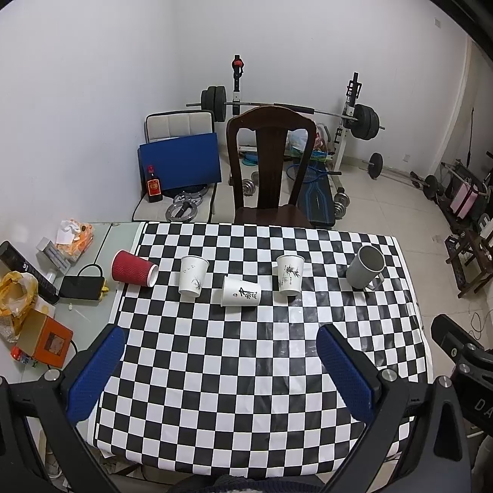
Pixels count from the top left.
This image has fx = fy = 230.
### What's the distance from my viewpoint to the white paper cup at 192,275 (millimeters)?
535 millimeters

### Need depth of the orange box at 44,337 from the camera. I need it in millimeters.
401 millimeters

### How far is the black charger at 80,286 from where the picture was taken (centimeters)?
56.7 centimeters

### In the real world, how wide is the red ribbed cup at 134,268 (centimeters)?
7.2 centimeters

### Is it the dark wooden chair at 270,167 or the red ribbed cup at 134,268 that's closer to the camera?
the red ribbed cup

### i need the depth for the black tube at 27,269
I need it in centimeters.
43.9 centimeters

